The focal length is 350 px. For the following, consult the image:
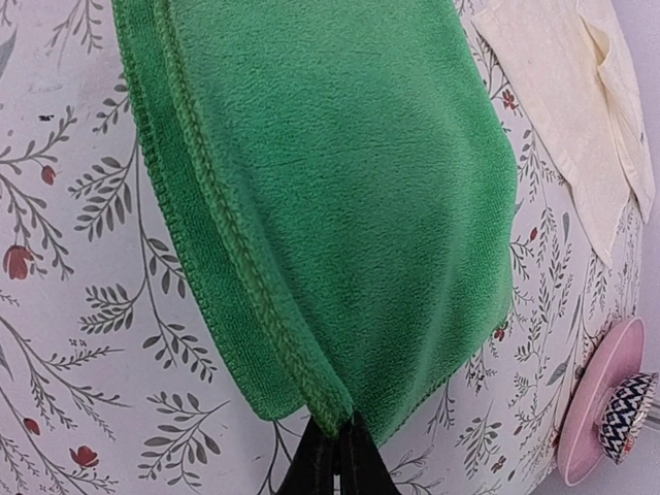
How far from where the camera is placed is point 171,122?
0.106m

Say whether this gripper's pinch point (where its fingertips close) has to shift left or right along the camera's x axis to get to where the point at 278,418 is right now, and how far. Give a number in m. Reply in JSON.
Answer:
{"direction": "left", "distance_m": 0.023}

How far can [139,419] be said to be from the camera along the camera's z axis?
4.33 inches

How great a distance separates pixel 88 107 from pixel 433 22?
0.515 feet

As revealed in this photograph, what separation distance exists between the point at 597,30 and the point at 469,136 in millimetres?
245

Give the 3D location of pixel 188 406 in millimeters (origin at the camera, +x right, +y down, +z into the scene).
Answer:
(-55, 62, 118)

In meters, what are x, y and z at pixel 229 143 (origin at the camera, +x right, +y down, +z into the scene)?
(-0.034, -0.034, 0.111)

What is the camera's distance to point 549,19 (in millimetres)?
197

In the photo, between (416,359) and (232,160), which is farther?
(416,359)

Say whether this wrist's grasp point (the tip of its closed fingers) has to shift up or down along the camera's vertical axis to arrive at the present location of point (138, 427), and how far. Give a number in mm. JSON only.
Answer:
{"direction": "down", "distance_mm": 18}

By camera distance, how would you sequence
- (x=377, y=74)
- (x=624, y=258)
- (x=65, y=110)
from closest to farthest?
(x=65, y=110) < (x=377, y=74) < (x=624, y=258)

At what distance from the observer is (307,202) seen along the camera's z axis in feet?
0.413

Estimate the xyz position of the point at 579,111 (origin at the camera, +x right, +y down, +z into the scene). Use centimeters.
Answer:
(19.6, -10.6, 21.7)

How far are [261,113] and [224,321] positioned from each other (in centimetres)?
7.5

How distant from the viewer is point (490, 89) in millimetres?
172

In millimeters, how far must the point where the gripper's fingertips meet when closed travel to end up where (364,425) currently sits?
16

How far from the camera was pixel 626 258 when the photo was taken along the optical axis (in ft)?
0.967

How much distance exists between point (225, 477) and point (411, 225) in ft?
0.453

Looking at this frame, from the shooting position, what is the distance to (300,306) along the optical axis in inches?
4.91

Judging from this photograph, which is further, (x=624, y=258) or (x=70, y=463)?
(x=624, y=258)

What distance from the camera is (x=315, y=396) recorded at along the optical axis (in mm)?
90

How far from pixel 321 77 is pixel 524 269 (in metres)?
0.165

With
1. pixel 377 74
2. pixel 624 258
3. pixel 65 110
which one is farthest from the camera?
pixel 624 258

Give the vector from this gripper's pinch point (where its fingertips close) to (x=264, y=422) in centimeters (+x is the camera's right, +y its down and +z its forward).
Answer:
(-2.9, 2.2, 3.9)

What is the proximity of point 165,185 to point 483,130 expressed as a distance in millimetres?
150

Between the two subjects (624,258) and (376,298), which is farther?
(624,258)

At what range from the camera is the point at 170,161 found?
0.352ft
